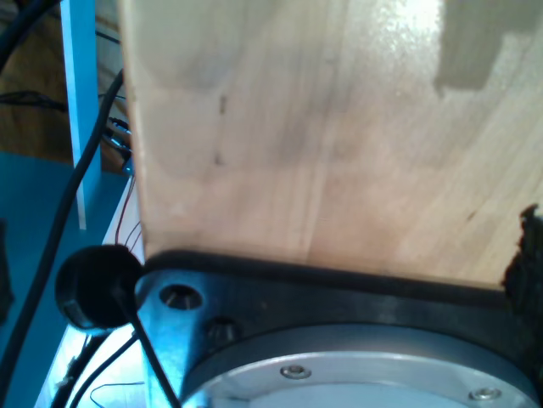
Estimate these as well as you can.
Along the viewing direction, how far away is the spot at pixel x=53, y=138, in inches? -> 40.8 inches
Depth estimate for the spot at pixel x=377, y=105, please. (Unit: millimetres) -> 102 millimetres
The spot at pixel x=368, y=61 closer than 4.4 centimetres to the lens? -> No
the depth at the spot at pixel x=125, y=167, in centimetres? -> 108.1 centimetres
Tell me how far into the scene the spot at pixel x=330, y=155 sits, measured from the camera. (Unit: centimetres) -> 11.1 centimetres
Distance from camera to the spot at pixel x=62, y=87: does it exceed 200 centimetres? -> No
